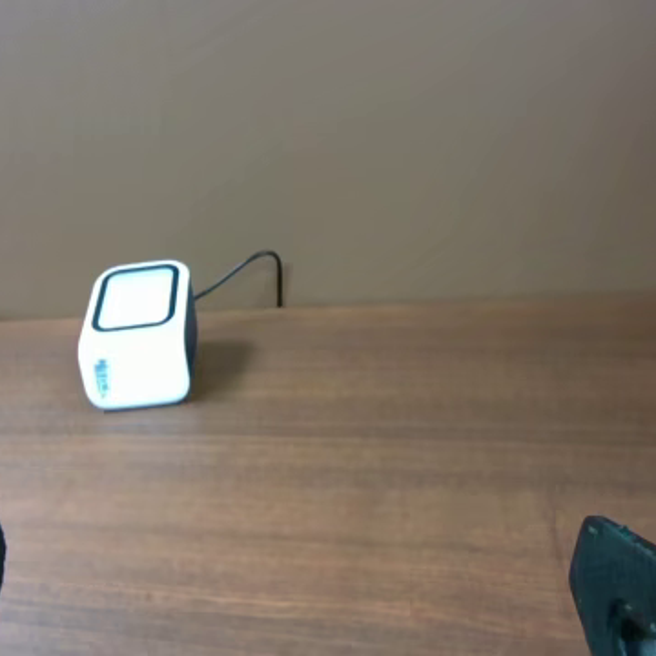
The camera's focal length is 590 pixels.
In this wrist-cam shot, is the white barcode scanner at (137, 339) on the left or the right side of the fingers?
left

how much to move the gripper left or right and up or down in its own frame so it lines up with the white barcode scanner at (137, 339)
0.125 meters left; 0.138 meters down

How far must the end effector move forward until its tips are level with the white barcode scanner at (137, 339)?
0.360 meters

